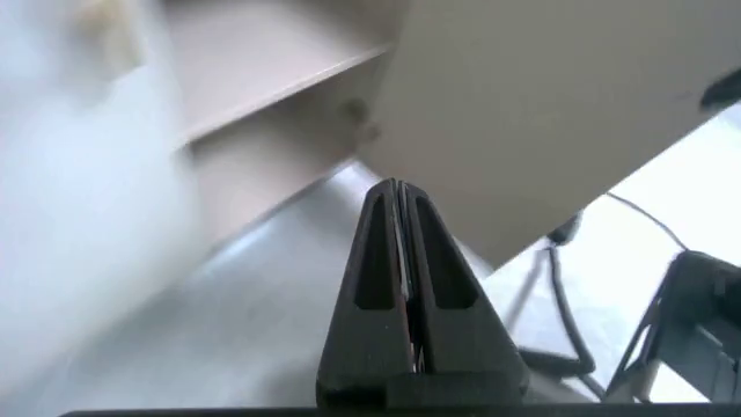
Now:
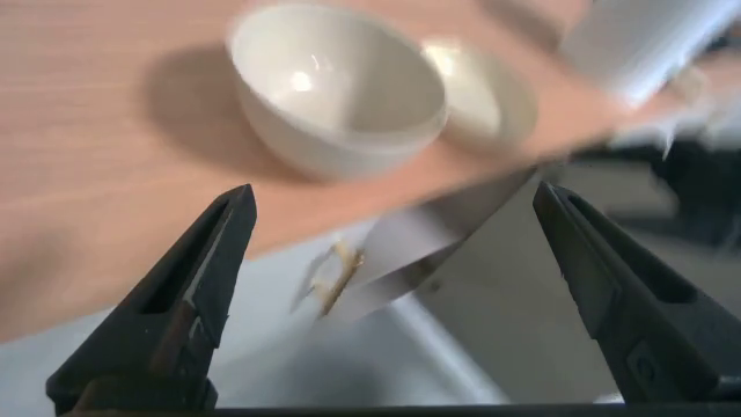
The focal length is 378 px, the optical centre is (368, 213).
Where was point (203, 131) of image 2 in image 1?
out of view
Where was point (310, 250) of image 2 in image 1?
out of view
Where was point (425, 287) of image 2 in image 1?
[363, 138]
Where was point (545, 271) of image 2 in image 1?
[492, 43]
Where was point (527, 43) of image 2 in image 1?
out of view
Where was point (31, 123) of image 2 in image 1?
out of view
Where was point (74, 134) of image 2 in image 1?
out of view
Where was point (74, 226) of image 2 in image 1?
out of view
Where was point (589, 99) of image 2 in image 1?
out of view
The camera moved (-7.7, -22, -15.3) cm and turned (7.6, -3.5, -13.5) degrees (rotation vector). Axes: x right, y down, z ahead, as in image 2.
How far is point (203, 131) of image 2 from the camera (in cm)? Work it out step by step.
In image 1: out of view, so can't triangulate
Depth by eye ~ 25.1 cm
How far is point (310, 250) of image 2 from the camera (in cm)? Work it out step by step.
In image 1: out of view, so can't triangulate
Depth by eye ~ 31.3 cm
